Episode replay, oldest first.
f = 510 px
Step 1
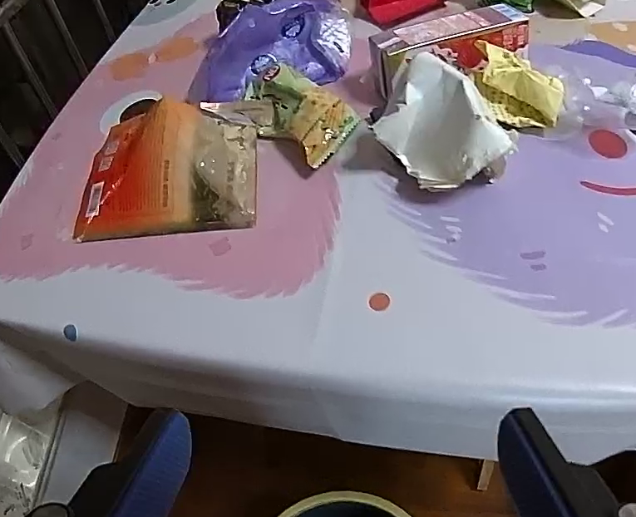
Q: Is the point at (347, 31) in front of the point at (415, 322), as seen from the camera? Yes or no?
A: No.
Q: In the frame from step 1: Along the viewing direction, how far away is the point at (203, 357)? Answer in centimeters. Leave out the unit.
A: 32.8
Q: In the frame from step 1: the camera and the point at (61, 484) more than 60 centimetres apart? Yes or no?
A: Yes.
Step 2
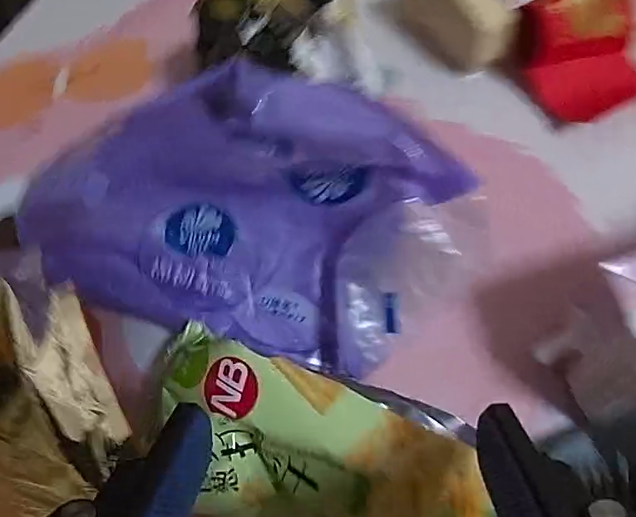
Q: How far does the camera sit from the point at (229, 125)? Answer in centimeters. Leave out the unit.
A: 14.2
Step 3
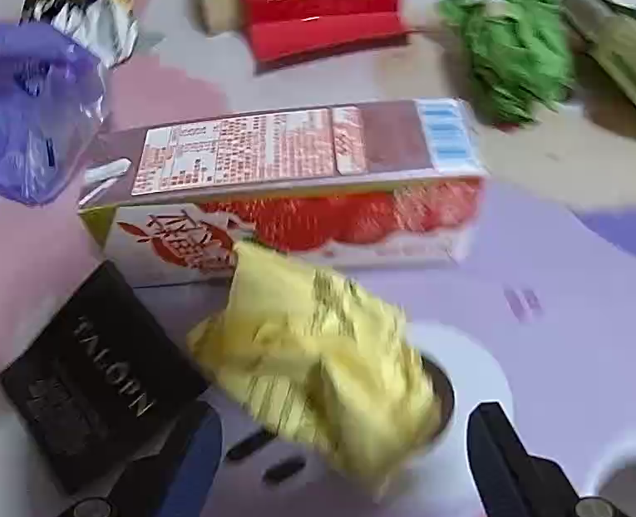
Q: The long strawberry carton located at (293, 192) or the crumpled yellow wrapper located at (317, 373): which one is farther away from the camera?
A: long strawberry carton
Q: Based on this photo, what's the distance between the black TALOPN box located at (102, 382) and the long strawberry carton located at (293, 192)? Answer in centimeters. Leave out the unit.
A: 9.5
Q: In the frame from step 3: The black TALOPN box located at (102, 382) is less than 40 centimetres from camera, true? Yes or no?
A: Yes.
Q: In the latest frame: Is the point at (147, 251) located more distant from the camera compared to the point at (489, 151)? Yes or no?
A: No.
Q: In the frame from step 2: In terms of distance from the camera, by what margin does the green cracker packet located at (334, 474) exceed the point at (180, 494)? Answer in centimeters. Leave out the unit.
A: 3.4
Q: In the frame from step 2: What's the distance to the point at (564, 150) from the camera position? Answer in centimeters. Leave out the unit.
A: 20.0
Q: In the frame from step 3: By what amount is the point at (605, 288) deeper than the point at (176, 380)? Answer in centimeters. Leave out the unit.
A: 2.6
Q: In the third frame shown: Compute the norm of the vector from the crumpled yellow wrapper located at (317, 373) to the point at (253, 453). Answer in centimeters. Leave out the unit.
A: 6.1
